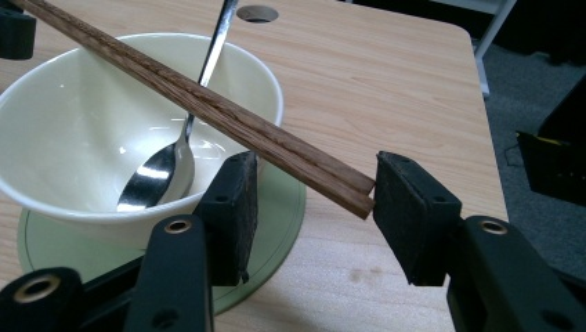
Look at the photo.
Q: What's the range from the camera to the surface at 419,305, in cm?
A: 15.2 cm.
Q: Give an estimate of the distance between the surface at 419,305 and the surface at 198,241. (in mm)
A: 135 mm.
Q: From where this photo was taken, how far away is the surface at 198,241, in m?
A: 0.062 m.
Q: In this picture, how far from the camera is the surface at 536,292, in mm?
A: 50 mm.
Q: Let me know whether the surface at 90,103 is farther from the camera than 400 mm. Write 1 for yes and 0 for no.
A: 0
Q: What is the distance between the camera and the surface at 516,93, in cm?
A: 144.6 cm.
